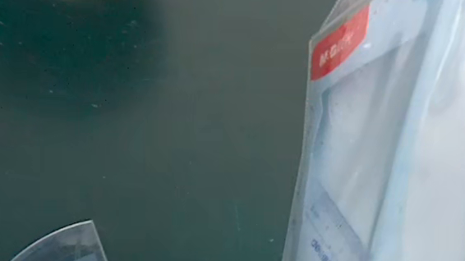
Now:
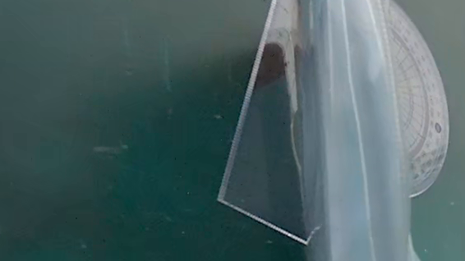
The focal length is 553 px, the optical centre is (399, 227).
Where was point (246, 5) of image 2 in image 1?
[284, 162]
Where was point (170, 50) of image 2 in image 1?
[238, 206]
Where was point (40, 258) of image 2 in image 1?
out of view
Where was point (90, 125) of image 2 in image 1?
out of view
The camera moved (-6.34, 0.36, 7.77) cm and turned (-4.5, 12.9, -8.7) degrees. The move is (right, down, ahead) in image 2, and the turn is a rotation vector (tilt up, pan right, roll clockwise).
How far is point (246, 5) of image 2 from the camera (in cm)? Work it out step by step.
Match in image 1: (284, 162)
Lens distortion: small, but non-square pixels can throw off triangulation
Depth ≈ 18.7 cm
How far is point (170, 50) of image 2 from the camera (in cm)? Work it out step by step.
Match in image 1: (238, 206)
Lens distortion: small, but non-square pixels can throw off triangulation
Depth ≈ 16.3 cm
